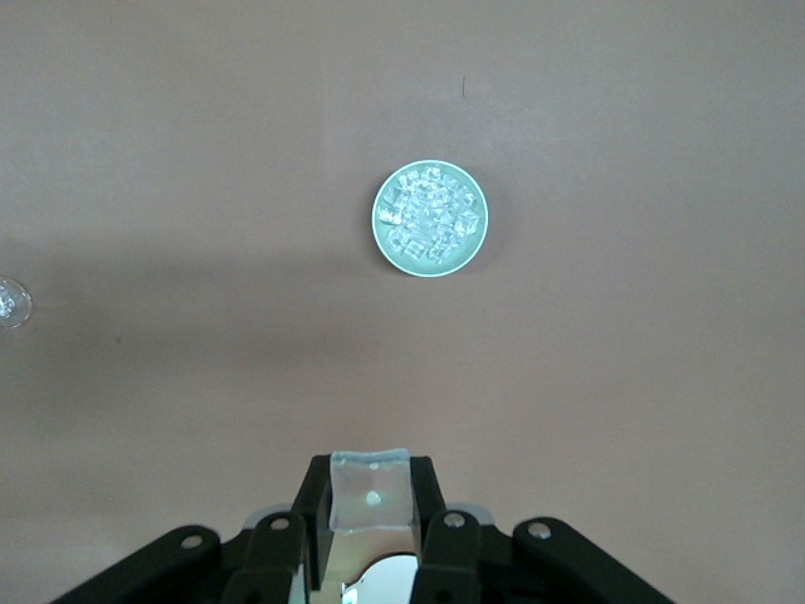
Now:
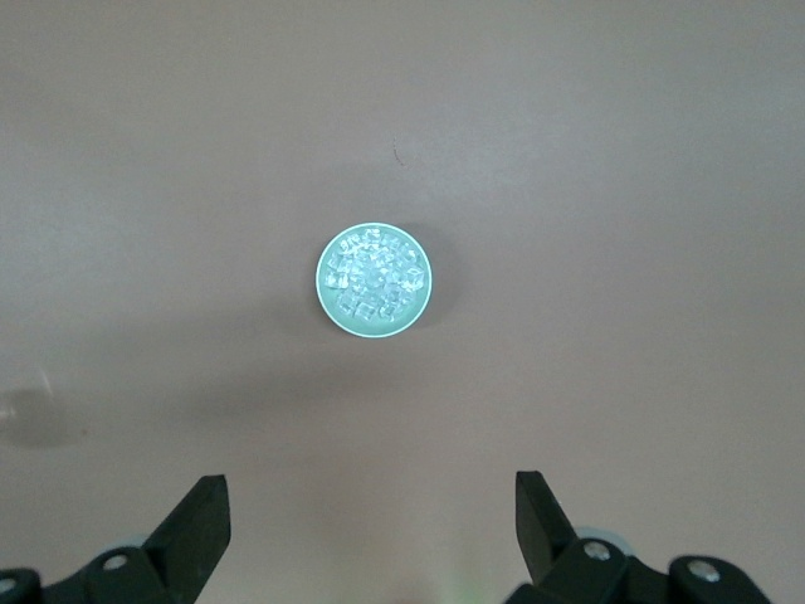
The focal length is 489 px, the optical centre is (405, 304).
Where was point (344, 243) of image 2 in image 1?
[402, 178]
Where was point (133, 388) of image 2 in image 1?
[173, 302]
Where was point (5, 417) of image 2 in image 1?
[43, 317]
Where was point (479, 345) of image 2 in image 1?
[520, 297]
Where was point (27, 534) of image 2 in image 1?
[57, 433]
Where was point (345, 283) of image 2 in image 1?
[398, 219]
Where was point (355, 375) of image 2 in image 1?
[394, 313]
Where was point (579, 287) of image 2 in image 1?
[625, 251]
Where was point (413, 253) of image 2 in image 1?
[470, 197]
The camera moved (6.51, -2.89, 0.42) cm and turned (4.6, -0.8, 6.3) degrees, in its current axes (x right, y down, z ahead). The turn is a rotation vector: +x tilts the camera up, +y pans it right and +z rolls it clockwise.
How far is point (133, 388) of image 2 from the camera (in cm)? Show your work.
In image 1: (173, 302)
Lens distortion: small
Without the rotation = (173, 302) rotated by (-4.6, 0.8, -6.3) degrees = (184, 366)
Shift in x = 184 - 133 = 51 px
Pixels from centre = 184 - 405 = -221 px
Depth = (focal length * move right - pixels from centre * move ahead) / shift = (489 * 6.51 - (-221) * 0.42) / 51 = (3183.39 - (-92.82)) / 51 = 3276.21 / 51 = 64.2 cm
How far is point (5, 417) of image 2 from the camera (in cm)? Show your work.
In image 1: (43, 317)
Lens distortion: small
Without the rotation = (43, 317) rotated by (-4.6, 0.8, -6.3) degrees = (56, 395)
Shift in x = 56 - 5 = 51 px
Pixels from centre = 56 - 405 = -349 px
Depth = (focal length * move right - pixels from centre * move ahead) / shift = (489 * 6.51 - (-349) * 0.42) / 51 = (3183.39 - (-146.58)) / 51 = 3329.97 / 51 = 65.3 cm
